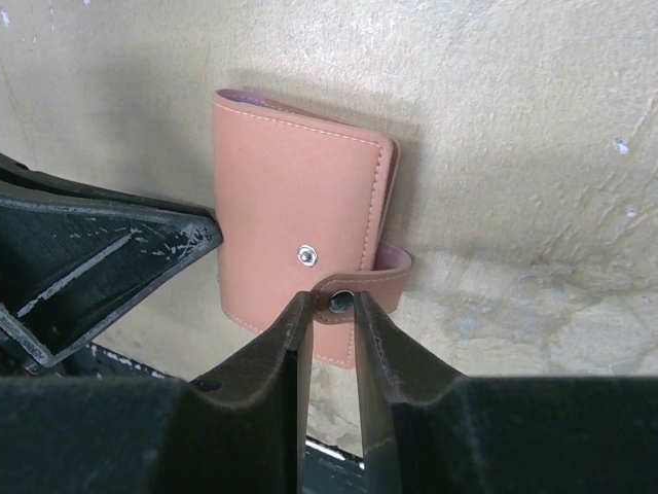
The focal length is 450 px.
What's the camera's distance to the surface at (504, 328) (cm)?
16.3cm.
What's the camera's distance to the surface at (295, 285) (cm)?
18.4cm.
What's the camera's distance to the surface at (220, 331) (cm)?
26.0cm.
What's the camera's distance to the surface at (590, 23) (cm)?
11.4cm.
What's the camera's distance to the surface at (81, 357) (cm)?
36.6cm.
What's the camera's distance to the surface at (16, 361) (cm)?
16.2cm.
Give an estimate of the distance between the surface at (220, 331) and the surface at (277, 150). Answer in cm.
13.7cm.
What is the distance between the camera and the surface at (277, 150) (cm)?
16.0cm.
